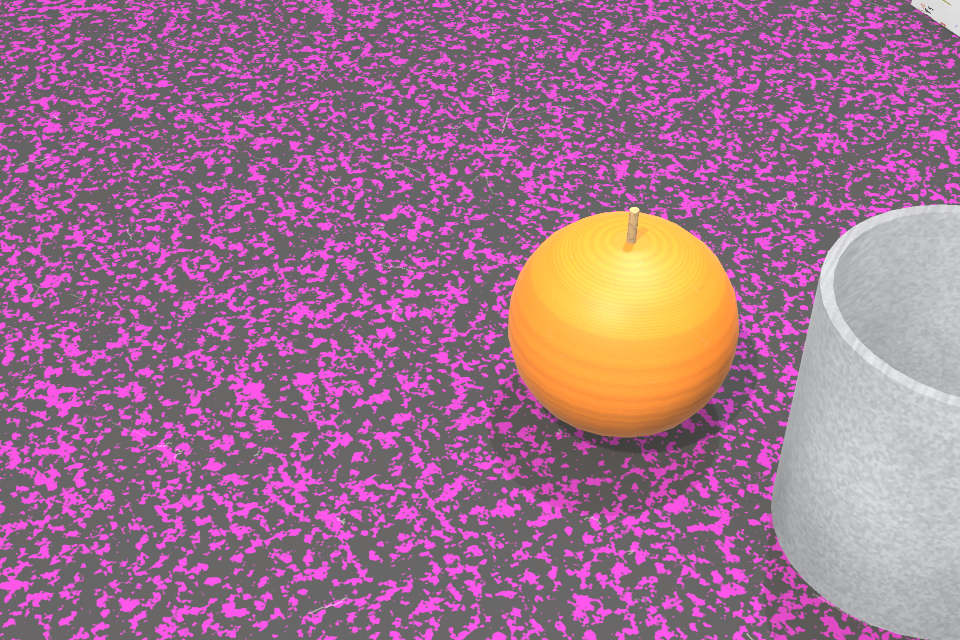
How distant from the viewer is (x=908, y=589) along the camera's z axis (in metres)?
0.341

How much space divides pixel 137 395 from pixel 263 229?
83 millimetres

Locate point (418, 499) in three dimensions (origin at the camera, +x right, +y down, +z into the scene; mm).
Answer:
(-16, 48, 383)

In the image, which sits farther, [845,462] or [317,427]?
[317,427]

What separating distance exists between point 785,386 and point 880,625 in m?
0.086

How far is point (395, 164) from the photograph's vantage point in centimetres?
49.9

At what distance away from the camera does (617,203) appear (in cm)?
48.4

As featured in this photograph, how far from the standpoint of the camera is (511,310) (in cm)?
38.8

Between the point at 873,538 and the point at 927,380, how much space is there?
0.230ft

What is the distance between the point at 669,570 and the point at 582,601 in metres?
0.025

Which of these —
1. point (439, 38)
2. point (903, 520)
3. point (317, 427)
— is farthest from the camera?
point (439, 38)

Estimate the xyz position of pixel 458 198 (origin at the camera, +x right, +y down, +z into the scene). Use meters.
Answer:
(-0.007, -0.041, 0.484)

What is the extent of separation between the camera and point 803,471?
1.151 feet

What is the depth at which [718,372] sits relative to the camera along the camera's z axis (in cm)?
37.7

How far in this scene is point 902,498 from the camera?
325 millimetres

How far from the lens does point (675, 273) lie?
0.369 metres

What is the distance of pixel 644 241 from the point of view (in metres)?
0.374

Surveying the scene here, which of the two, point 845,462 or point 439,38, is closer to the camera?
point 845,462

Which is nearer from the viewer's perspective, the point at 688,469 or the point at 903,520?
the point at 903,520

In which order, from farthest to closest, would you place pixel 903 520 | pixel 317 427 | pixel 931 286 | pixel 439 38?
1. pixel 439 38
2. pixel 317 427
3. pixel 931 286
4. pixel 903 520

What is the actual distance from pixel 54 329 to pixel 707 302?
0.197 metres

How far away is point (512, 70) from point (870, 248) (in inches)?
8.80

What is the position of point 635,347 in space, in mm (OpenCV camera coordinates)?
(39, 7, 363)
